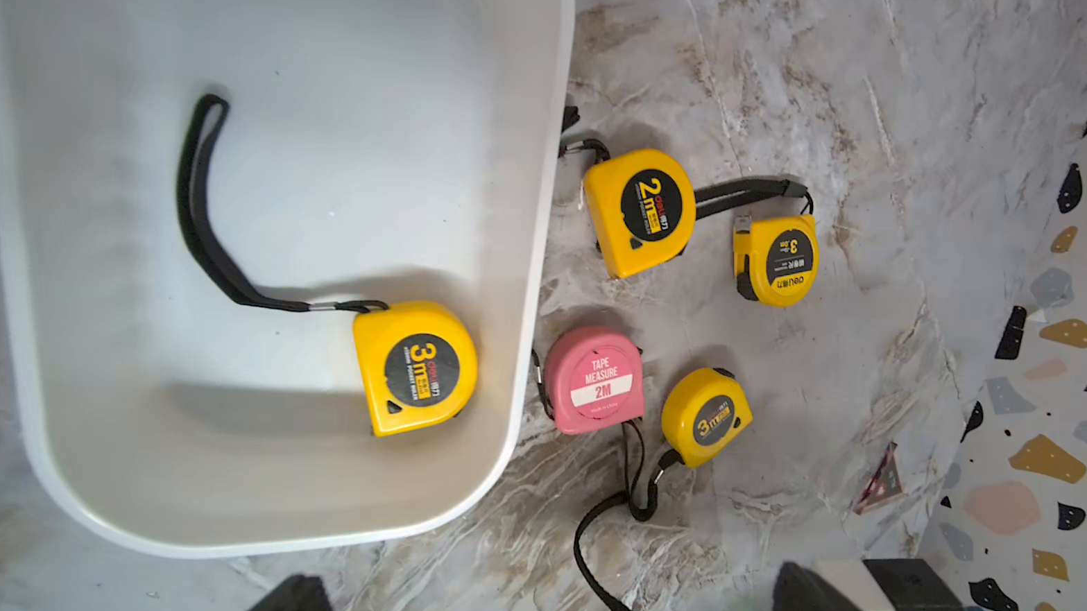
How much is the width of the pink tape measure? In reality, the pink tape measure is 0.062 m wide.
